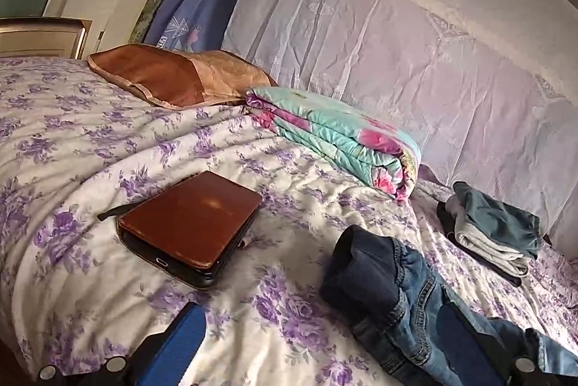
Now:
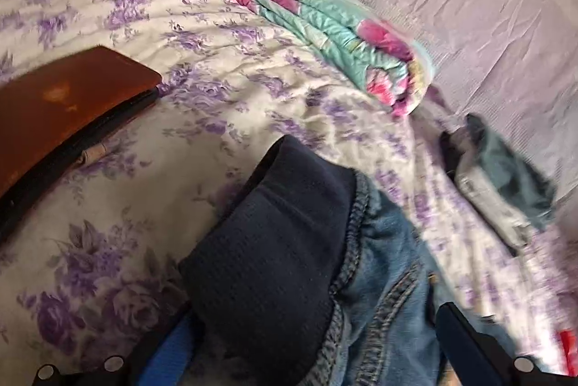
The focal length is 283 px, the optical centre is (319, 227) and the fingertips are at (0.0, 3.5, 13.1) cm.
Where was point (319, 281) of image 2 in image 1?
[390, 278]
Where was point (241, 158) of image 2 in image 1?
[321, 242]
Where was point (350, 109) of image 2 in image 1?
[368, 204]
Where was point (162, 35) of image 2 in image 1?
[236, 162]
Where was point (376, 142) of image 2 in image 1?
[392, 223]
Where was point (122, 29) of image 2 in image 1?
[211, 158]
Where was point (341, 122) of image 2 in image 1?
[365, 214]
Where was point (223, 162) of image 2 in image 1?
[313, 244]
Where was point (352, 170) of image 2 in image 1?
[387, 239]
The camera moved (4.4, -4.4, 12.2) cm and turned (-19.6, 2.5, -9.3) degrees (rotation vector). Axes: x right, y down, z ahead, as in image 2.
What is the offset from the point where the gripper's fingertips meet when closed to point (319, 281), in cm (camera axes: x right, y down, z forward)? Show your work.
In image 1: (390, 278)
Lens distortion: small
Corrected for the turn = (390, 278) rotated by (19.6, -2.5, 9.3) degrees = (375, 190)
Parallax in y = 190 − 281 = -91 px
Pixels from centre = 190 − 227 = -37 px
Depth = (focal length × move down − pixels from centre × move ahead) / parallax = (283 × (-4.4) − (-37) × 12.2) / (-91) = (-1245.2 − (-451.4)) / (-91) = -793.8 / (-91) = 8.7 cm
Right of the camera = (x − centre x) × depth / focal length = (319 − 319) × 8.7 / 283 = 0.0 cm
Down from the camera = (y − centre y) × depth / focal length = (281 − 227) × 8.7 / 283 = 1.7 cm
From the fingertips = (right, down, depth) − fingertips = (0.0, 1.7, 8.7) − (0.0, 3.5, 13.1) = (0.0, -1.8, -4.4) cm
Would the fingertips close on that exact spot? no
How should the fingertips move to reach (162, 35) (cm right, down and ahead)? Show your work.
In image 1: (236, 162)
Lens distortion: too large to triangulate
Depth ≈ 18.7 cm
Right of the camera ≈ -14.6 cm
Down from the camera ≈ -17.9 cm
From the fingertips = (right, down, depth) − fingertips = (-14.6, -17.9, 18.7) − (0.0, 3.5, 13.1) = (-14.6, -21.4, 5.6) cm
Would the fingertips close on that exact spot? no
